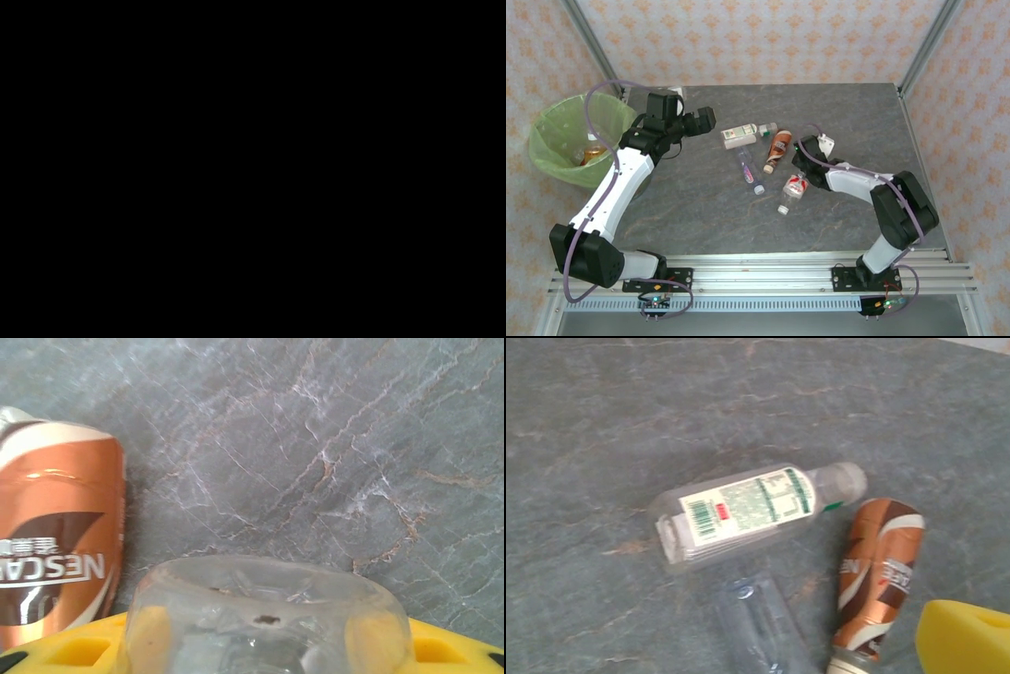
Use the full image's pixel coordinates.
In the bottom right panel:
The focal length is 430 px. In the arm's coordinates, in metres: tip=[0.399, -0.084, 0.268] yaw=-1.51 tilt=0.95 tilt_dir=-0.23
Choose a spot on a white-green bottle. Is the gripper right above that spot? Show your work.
White-green bottle: pixel (737, 513)
Going straight down, the gripper lands at: (581, 650)
Gap right in the picture ≈ 0.097 m
Gap up in the picture ≈ 0.093 m
Picture right, in the arm's axes = (cos(yaw), sin(yaw)) = (cos(-1.51), sin(-1.51)) = (0.061, -0.998)
Picture up, in the arm's axes = (-sin(yaw), cos(yaw)) = (0.998, 0.061)
Move = gap right * picture right + gap up * picture up = 0.097 * (0.061, -0.998) + 0.093 * (0.998, 0.061) = (0.099, -0.091) m
New position = tip + move = (0.399, -0.084) + (0.099, -0.091) = (0.498, -0.175) m
Length of the move = sqrt(0.099^2 + (-0.091)^2) = 0.134 m
Lined up (within 0.02 m)? 0.134 >= 0.02, so no
